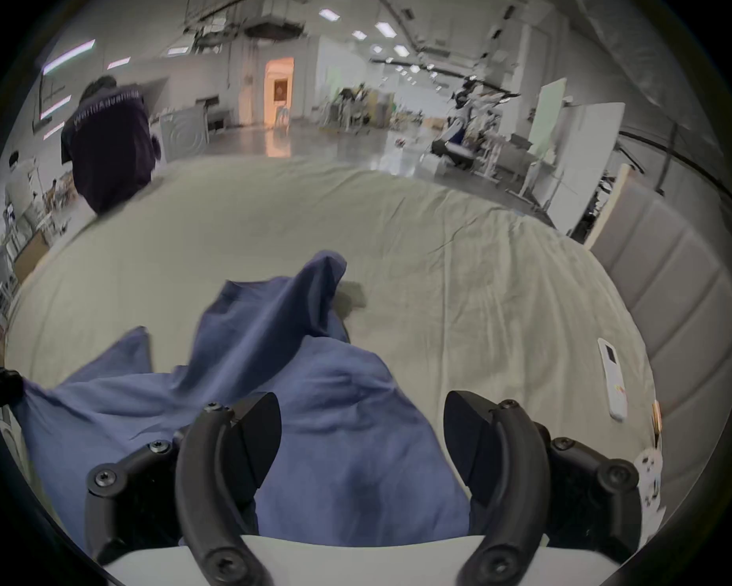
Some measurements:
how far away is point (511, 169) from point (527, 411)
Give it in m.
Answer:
About 4.925 m.
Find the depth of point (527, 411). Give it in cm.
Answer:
About 16.4 cm.
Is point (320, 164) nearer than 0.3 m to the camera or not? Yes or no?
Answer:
No.
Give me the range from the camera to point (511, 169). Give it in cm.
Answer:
About 338.6 cm.
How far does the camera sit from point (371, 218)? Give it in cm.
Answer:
About 35.4 cm.
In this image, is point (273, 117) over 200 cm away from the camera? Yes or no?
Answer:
Yes.
